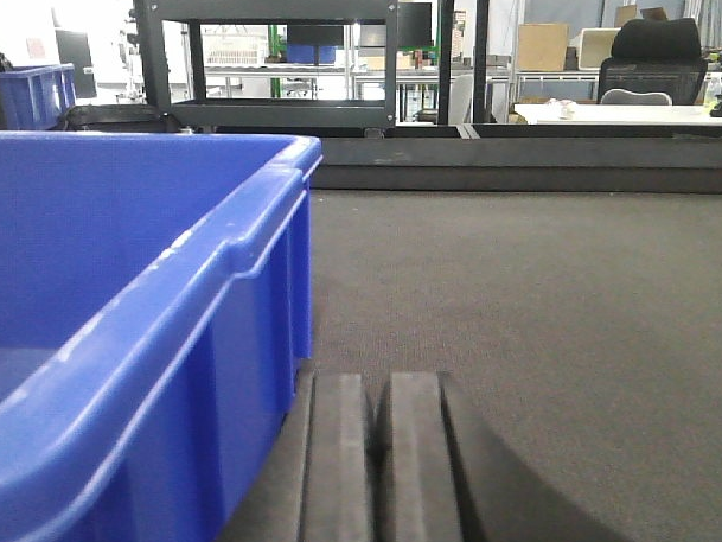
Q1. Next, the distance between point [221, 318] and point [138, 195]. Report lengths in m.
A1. About 0.252 m

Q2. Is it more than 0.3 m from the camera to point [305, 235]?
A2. Yep

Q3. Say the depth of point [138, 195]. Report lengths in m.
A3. About 0.421 m

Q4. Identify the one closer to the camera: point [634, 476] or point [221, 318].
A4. Point [221, 318]

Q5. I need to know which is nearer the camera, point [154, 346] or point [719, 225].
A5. Point [154, 346]

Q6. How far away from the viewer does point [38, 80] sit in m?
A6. About 1.554 m

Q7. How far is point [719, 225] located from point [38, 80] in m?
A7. About 1.605 m

